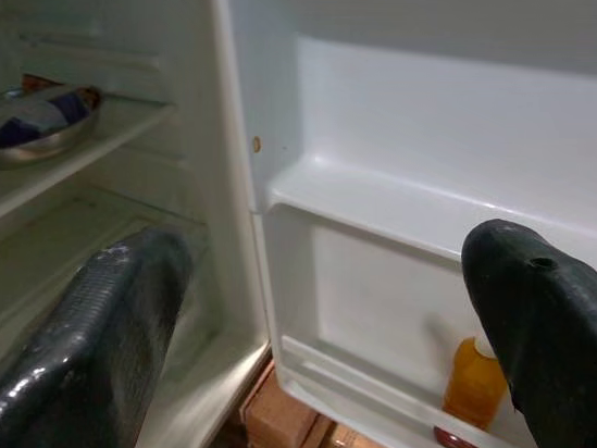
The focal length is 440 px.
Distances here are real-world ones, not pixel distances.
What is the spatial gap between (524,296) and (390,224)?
0.292 meters

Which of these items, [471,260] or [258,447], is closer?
[471,260]

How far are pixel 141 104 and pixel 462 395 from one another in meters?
0.479

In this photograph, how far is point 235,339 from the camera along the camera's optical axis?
0.748 metres

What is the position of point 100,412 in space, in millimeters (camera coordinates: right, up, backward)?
(-28, -27, -63)

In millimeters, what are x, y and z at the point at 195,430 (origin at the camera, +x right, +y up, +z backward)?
(-149, -299, -639)

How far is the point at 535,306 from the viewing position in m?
0.074

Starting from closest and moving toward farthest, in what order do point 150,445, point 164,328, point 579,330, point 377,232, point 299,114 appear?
point 579,330, point 164,328, point 377,232, point 299,114, point 150,445

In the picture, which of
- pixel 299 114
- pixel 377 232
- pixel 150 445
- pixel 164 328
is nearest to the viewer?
pixel 164 328

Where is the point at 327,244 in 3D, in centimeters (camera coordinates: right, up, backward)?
(3.5, -2.4, -52.9)

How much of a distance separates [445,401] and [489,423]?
0.051 meters

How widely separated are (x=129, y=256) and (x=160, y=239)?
11 mm

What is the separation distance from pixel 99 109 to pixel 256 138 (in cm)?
21.1

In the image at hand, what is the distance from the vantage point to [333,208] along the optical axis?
1.295ft

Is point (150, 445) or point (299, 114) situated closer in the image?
point (299, 114)

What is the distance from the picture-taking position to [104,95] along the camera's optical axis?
0.539 meters

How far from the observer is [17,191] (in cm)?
40.7

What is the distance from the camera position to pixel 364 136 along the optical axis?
411 mm

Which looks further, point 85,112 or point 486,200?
point 85,112

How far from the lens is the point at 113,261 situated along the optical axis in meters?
0.074

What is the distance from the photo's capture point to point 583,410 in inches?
2.49

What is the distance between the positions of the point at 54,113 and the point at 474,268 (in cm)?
50.3

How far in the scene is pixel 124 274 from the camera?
0.071 meters
